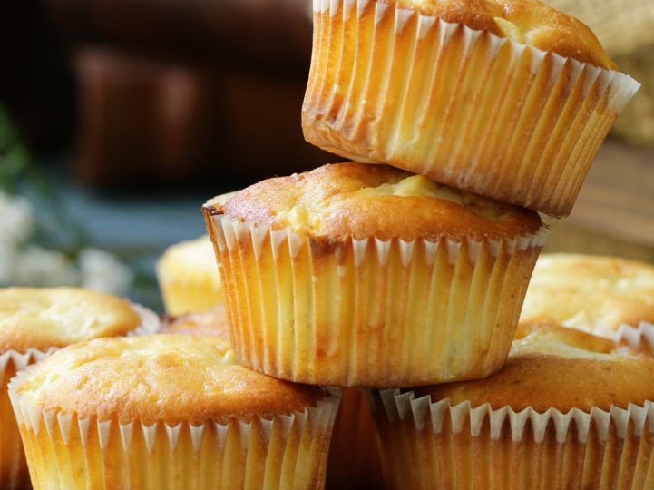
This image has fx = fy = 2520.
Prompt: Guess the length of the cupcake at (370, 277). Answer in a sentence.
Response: The object referred to as the cupcake at (370, 277) is roughly 64 millimetres long.

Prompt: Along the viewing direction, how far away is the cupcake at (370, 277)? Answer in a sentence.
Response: In this image, the depth of the cupcake at (370, 277) is roughly 521 millimetres.

